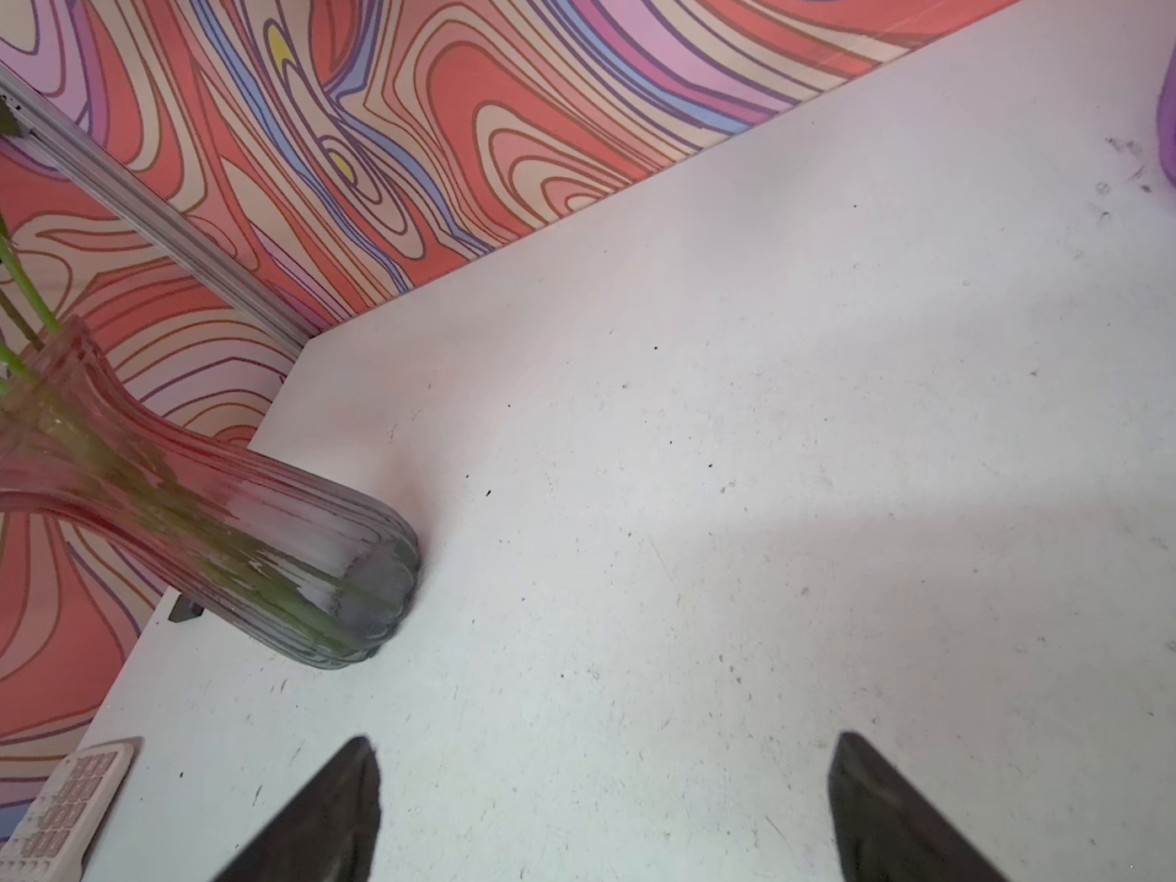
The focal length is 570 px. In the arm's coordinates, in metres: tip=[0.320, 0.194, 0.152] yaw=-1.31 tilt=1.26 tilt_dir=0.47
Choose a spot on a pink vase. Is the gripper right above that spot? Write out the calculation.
Pink vase: at (292, 555)
Going straight down, the gripper lands at: (821, 868)
Gap right in the image ~ -0.229 m
Gap up in the image ~ 0.142 m
Image right, in the arm's axes = (cos(yaw), sin(yaw)) = (cos(-1.31), sin(-1.31)) = (0.258, -0.966)
Image up, in the arm's axes = (-sin(yaw), cos(yaw)) = (0.966, 0.258)
Move = gap right * image right + gap up * image up = -0.229 * (0.258, -0.966) + 0.142 * (0.966, 0.258) = (0.078, 0.258) m
Goal = tip + move = (0.320, 0.194) + (0.078, 0.258) = (0.398, 0.452) m
Length of the move = sqrt(0.078**2 + 0.258**2) = 0.270 m
Lined up (within 0.02 m)? 0.270 >= 0.02, so no
